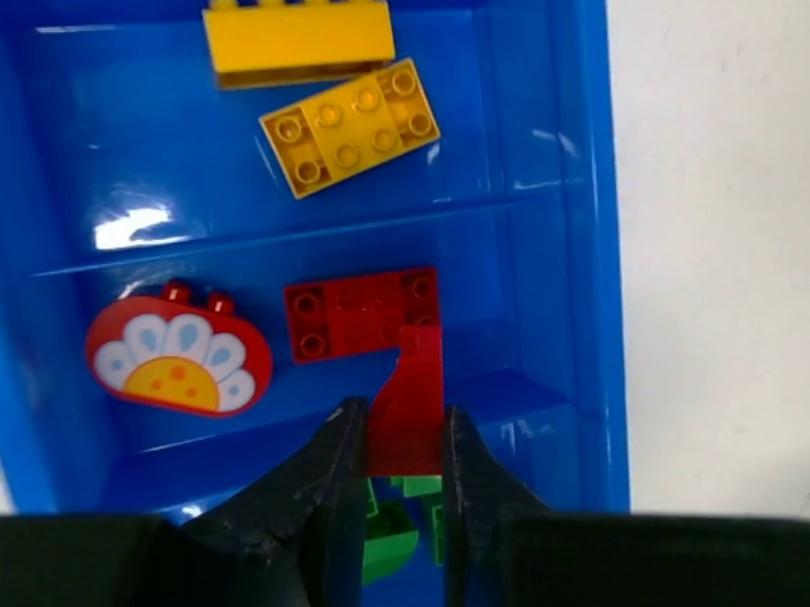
how much do we shift the wrist sideways to center the fingers on the yellow brick at (360, 123)
=> Left by 2.2 cm
how much do we shift the wrist sideways to center the fingers on the red lego at (354, 315)
=> Left by 2.5 cm
would 12 cm of forward travel leave the gripper short of the red lego at (354, 315)
=> No
In the approach direction, what's the distance between the fingertips and the yellow brick at (360, 123)?
=> About 12.9 cm
